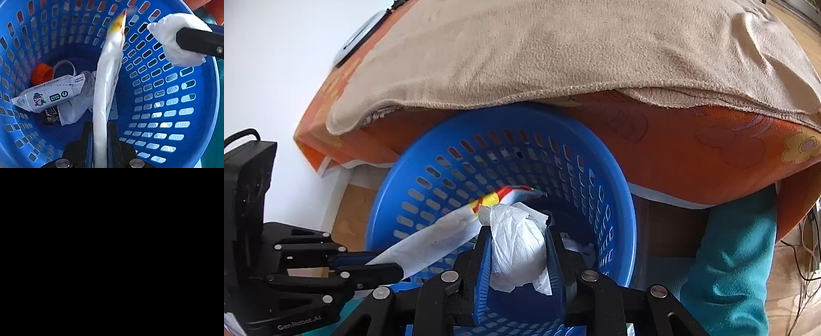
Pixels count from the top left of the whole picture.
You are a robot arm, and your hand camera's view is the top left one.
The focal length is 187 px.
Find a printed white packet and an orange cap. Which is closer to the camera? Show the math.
Printed white packet: at (50, 95), depth ≈ 23.3 cm
Orange cap: at (41, 72), depth ≈ 34.4 cm
Compare the depths: 23.3 < 34.4
Closer to the camera: printed white packet
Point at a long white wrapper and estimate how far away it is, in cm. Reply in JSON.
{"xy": [107, 85], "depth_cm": 13.2}
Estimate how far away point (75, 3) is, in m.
0.237
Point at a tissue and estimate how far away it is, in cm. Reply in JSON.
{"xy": [169, 29], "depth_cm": 14.5}
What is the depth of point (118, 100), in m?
0.398
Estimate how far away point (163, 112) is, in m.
0.254
